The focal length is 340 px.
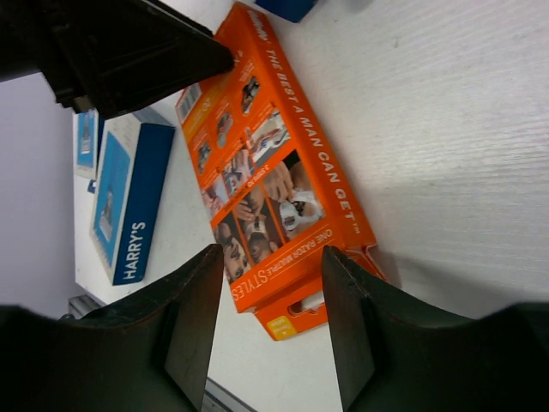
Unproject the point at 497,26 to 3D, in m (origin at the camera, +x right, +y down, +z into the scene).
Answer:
(0.085, -0.067, 0.125)

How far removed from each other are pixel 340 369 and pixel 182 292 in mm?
57

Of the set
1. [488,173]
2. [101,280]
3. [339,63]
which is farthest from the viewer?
[101,280]

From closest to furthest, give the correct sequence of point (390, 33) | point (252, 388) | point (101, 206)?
1. point (390, 33)
2. point (252, 388)
3. point (101, 206)

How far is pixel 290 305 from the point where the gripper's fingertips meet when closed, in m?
0.060

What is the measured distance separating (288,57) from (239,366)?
0.220 metres

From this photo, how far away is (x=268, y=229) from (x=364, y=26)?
11.6cm

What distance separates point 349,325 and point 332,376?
0.374 ft

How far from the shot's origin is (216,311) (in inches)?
5.31

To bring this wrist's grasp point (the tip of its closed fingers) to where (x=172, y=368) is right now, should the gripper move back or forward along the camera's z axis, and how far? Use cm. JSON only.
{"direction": "back", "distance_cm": 7.0}

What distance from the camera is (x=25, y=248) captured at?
65.5cm

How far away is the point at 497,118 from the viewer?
4.94 inches

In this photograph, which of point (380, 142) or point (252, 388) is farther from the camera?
point (252, 388)

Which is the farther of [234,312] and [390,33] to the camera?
[234,312]

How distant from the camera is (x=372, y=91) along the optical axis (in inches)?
6.52

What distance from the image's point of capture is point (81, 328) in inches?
1.70

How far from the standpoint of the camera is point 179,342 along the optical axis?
85mm

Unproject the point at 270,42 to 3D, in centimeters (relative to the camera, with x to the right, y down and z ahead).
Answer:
(-0.1, -10.0, 20.7)

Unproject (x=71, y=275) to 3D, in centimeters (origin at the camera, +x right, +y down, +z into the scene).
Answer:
(-42.5, 15.0, 70.7)

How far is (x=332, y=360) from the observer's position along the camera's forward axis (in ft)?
0.609

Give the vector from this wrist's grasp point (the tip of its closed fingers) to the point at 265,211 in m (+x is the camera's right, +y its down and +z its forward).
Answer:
(-0.001, -0.015, 0.041)

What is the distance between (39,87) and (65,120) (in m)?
0.074

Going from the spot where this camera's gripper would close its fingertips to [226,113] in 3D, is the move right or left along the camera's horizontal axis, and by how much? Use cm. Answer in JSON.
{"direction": "left", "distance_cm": 2.7}

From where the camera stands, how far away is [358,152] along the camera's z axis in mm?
172

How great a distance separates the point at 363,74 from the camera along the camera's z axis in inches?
6.67

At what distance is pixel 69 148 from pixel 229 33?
0.636 metres

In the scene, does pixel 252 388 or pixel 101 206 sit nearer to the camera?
pixel 252 388
